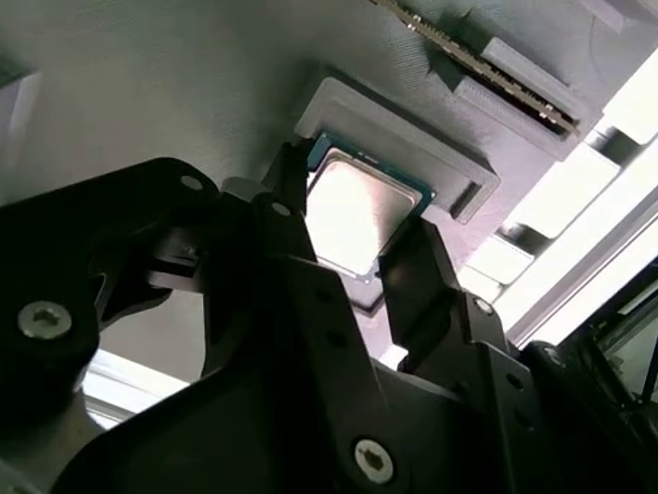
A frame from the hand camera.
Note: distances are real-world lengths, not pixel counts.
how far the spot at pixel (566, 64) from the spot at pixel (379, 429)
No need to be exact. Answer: 12 cm
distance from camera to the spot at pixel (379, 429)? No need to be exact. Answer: 7 cm
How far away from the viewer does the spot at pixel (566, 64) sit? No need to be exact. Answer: 14 cm
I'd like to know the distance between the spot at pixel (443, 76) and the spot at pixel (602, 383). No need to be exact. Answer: 115 cm
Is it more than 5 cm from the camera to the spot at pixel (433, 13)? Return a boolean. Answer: true
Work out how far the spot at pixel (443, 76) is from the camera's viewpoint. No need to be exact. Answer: 13 cm
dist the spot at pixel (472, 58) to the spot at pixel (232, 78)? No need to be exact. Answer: 6 cm
